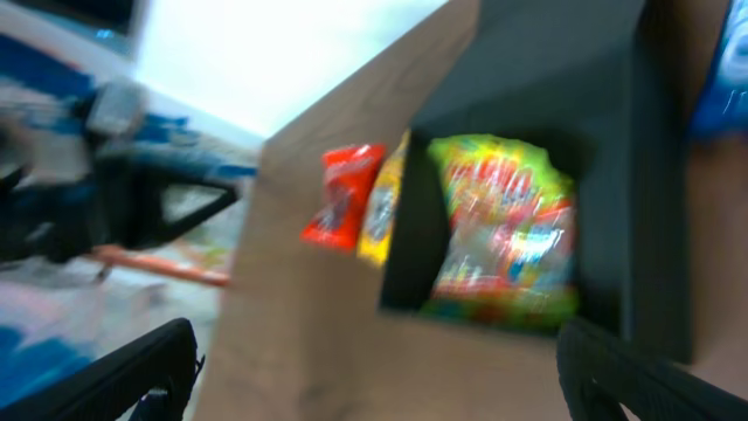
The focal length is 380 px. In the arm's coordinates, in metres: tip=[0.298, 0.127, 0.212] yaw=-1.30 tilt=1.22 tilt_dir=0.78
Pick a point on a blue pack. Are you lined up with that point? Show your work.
Blue pack: at (720, 116)
Where the gripper would land if it went straight down: (691, 396)
Gap right in the picture ≈ 0.072 m
Gap up in the picture ≈ 0.139 m
Picture right, in the arm's axes = (cos(yaw), sin(yaw)) = (cos(-1.30), sin(-1.30)) = (0.267, -0.964)
Picture up, in the arm's axes = (-sin(yaw), cos(yaw)) = (0.964, 0.267)
Move = gap right * picture right + gap up * picture up = 0.072 * (0.267, -0.964) + 0.139 * (0.964, 0.267) = (0.153, -0.032) m
Goal = tip + move = (0.298, 0.127) + (0.153, -0.032) = (0.451, 0.095) m
Length of the move = sqrt(0.153^2 + (-0.032)^2) = 0.156 m
Lined up (within 0.02 m)? 0.156 >= 0.02, so no
